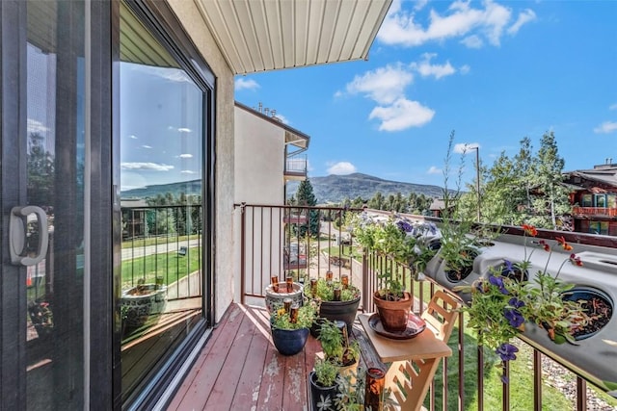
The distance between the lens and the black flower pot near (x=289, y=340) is 236 cm.
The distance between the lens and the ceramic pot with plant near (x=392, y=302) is 172 cm.
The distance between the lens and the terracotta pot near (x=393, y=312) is 172 cm.
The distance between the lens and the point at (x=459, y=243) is 142 cm.
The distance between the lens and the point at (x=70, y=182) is 119 cm.
